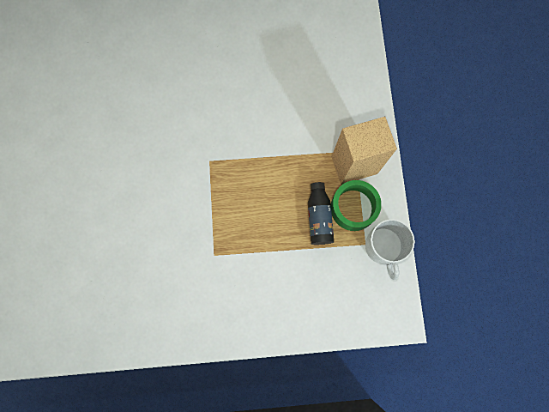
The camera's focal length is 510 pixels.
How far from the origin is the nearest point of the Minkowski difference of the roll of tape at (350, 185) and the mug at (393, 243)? roughly 0.4 inches
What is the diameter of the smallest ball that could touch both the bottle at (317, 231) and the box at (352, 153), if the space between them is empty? roughly 1.4 inches
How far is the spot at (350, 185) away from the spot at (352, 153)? roughly 5.1 inches
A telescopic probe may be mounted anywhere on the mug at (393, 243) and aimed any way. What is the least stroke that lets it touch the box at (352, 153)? roughly 4.2 inches
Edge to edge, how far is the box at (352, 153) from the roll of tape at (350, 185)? roughly 0.3 inches
